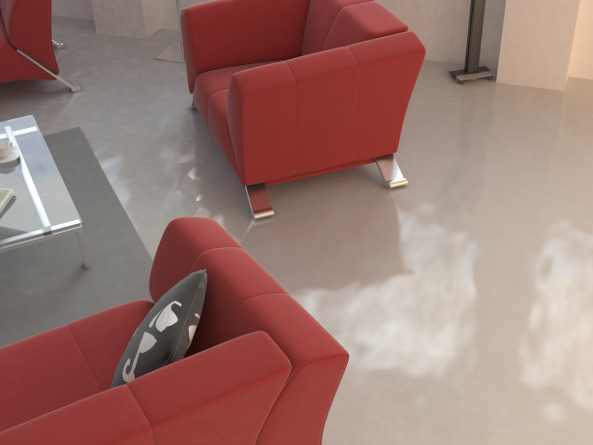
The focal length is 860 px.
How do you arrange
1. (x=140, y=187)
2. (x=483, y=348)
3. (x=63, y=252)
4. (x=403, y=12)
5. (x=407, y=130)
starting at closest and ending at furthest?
(x=483, y=348) < (x=63, y=252) < (x=140, y=187) < (x=407, y=130) < (x=403, y=12)

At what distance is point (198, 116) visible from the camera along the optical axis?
503cm

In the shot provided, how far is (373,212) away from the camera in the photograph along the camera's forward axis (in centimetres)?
417

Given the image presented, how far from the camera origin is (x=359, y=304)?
3.62 m

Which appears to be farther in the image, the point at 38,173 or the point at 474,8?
the point at 474,8

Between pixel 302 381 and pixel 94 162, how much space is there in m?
2.63

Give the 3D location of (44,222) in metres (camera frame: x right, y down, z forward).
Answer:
(-1.08, 0.00, 3.67)

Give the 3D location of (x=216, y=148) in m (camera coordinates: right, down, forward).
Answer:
(-0.44, -0.40, 4.72)

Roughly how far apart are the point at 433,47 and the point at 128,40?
6.88 ft

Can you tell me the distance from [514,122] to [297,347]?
115 inches

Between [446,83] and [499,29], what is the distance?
463 mm

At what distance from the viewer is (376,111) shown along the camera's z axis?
13.7ft

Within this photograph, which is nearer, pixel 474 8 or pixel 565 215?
pixel 565 215

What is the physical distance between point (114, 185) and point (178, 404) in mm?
2425

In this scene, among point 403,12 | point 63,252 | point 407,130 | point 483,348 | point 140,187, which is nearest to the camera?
point 483,348

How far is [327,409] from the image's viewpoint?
2551mm

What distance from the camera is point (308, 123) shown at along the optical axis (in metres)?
4.07

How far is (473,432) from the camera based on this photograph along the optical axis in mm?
3041

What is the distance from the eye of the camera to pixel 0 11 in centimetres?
550

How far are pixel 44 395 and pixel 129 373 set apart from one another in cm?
39

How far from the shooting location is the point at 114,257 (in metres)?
3.92

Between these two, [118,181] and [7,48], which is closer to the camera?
[118,181]

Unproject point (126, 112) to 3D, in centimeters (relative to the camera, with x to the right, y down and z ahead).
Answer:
(-101, -65, 509)
